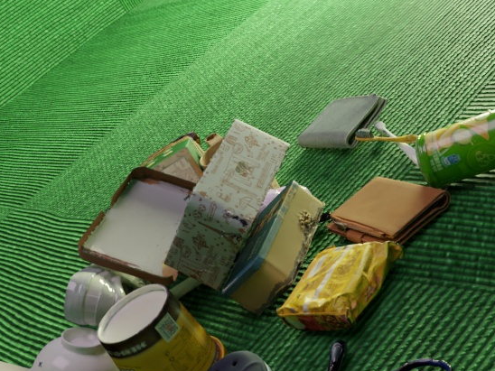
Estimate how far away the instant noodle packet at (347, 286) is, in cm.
91.6
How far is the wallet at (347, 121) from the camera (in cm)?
125.8
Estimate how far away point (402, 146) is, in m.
1.127
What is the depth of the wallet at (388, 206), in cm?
100.2
